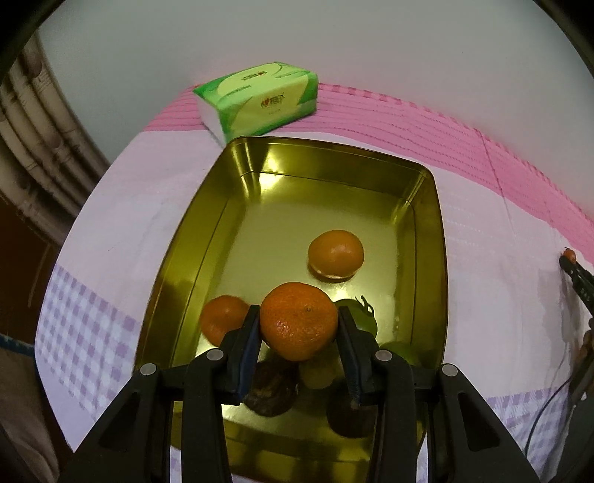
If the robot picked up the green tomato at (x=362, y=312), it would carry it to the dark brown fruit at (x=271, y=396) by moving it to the left in the frame.
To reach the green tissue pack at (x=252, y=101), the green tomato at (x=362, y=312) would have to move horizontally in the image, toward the left.
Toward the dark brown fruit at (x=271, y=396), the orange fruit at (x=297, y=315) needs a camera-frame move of 1.6 cm left, 5.8 cm down and 1.8 cm forward.
